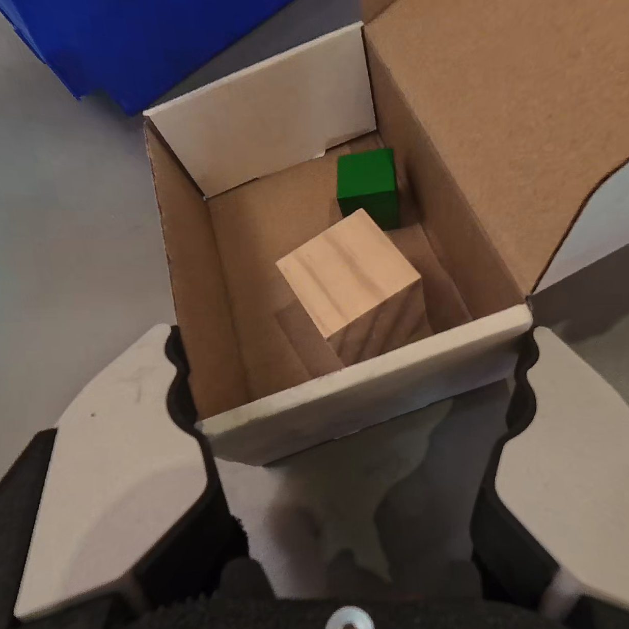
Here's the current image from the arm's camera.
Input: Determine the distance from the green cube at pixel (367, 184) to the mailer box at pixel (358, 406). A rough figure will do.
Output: 10 cm.
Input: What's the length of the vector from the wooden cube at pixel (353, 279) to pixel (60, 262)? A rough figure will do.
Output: 19 cm.
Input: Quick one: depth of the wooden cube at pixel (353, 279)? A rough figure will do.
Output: 14 cm.
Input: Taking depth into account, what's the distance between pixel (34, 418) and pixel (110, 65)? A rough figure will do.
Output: 21 cm.
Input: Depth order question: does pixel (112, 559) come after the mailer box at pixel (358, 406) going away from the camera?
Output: No.
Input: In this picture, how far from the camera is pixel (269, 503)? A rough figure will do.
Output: 15 cm.
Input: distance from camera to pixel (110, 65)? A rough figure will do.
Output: 27 cm.
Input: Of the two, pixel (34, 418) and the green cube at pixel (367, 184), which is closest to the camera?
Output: The green cube at pixel (367, 184).
